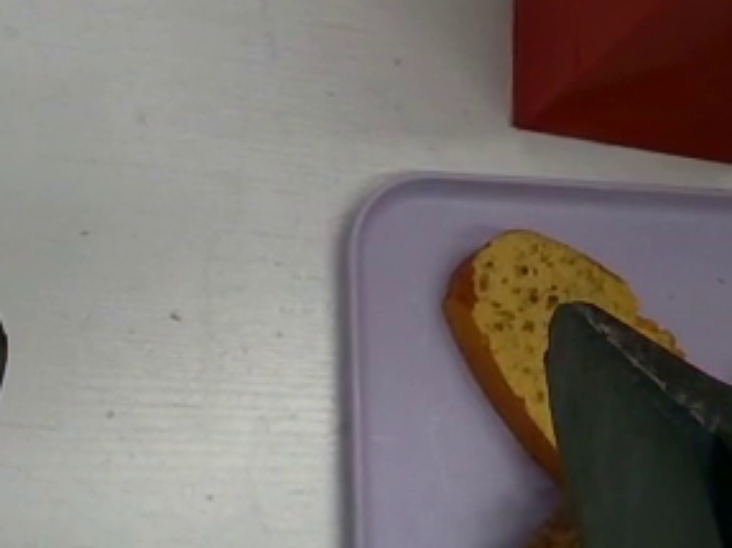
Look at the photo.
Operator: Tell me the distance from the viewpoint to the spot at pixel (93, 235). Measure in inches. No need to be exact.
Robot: 15 inches.
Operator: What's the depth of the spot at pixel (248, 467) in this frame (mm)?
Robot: 373 millimeters.
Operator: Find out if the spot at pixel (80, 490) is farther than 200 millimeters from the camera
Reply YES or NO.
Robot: YES.
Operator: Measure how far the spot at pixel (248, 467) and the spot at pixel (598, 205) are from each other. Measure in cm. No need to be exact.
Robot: 19 centimeters.
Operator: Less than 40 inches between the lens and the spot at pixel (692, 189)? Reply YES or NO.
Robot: YES.
